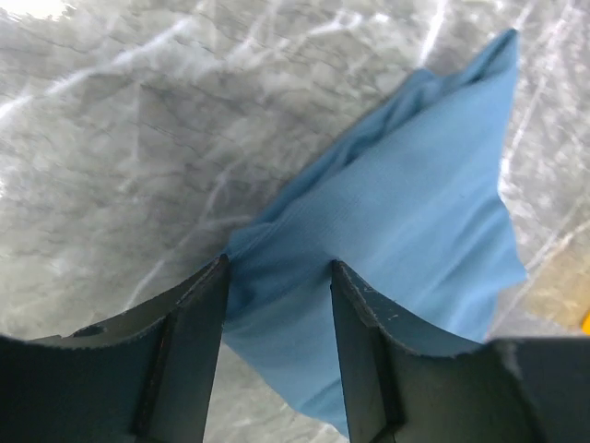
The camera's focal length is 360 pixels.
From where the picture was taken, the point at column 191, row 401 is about 9.9 centimetres away.
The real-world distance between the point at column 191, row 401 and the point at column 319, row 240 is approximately 8.2 centimetres.
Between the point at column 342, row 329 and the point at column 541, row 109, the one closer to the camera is the point at column 342, row 329.
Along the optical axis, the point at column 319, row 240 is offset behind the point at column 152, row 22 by 3.6 centimetres.
